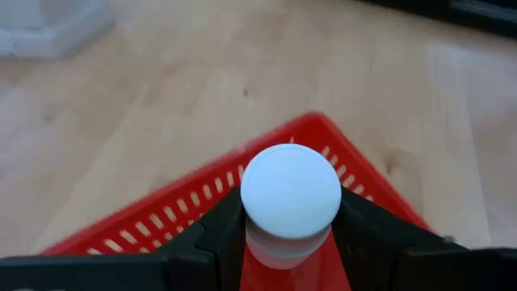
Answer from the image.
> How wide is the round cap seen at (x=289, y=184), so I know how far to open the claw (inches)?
1.3
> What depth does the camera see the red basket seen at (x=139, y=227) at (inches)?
4.9
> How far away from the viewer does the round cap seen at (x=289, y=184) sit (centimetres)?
9.0
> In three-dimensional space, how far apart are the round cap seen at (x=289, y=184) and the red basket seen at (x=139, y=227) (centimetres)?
8.0
